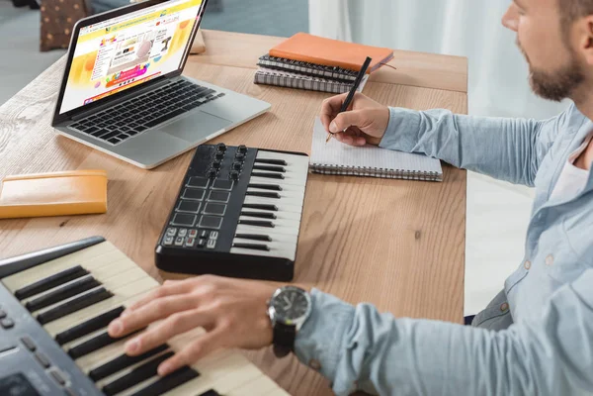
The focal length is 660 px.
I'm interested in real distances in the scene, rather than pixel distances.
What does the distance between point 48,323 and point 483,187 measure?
2.16 m

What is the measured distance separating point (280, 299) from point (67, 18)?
9.52 ft

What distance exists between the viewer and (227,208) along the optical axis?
95cm

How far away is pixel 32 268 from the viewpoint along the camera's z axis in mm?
796

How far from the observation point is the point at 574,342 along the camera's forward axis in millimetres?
730

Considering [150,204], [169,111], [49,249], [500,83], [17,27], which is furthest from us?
[17,27]

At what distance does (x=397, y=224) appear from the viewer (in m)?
1.02

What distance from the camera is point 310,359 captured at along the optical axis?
2.44 feet

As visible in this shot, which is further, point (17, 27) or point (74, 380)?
point (17, 27)

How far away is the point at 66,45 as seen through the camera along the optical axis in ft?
11.0

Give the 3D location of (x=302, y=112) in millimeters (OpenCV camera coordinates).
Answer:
(13, -174, 1343)

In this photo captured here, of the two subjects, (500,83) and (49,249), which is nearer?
(49,249)

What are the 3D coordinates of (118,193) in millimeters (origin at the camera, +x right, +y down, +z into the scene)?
(-283, -7, 1047)

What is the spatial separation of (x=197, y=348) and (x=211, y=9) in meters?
3.05

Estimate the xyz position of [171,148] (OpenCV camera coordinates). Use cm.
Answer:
(-22, -9, 116)

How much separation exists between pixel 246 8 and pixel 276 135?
2455mm

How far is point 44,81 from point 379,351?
992 millimetres

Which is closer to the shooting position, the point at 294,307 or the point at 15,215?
the point at 294,307

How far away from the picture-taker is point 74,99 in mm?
1176

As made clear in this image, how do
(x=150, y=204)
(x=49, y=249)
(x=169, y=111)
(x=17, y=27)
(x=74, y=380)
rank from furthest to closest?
(x=17, y=27) > (x=169, y=111) > (x=150, y=204) > (x=49, y=249) > (x=74, y=380)

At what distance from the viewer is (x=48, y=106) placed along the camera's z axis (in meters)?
1.29

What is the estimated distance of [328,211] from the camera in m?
1.04

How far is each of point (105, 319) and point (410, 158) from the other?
0.64 metres
